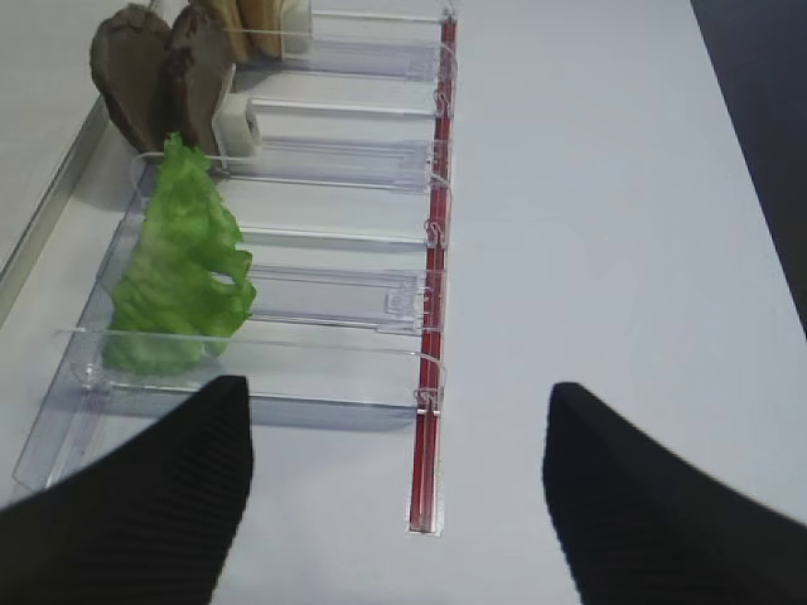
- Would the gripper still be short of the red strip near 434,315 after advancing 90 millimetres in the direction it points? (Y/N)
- Y
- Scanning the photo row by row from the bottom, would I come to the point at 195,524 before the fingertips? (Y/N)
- Y
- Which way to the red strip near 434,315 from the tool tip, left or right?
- right
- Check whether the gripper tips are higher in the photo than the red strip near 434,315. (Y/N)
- N
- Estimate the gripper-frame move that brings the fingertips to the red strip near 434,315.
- 17 millimetres right; 74 millimetres down; 205 millimetres forward
